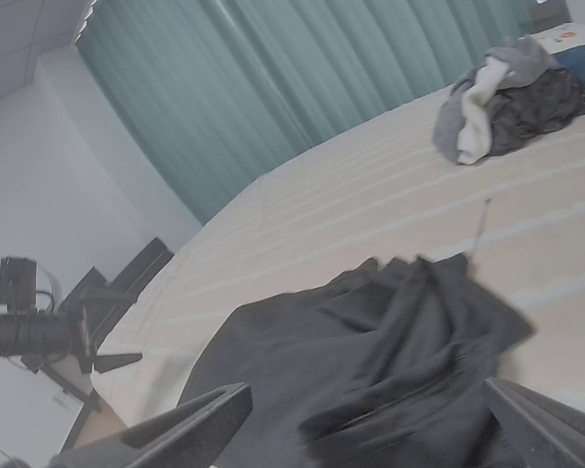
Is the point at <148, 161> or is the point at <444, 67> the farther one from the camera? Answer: the point at <148, 161>
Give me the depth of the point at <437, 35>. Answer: 1.074 metres
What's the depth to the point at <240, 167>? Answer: 2.187 metres
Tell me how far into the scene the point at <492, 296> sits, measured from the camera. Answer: 0.130 metres
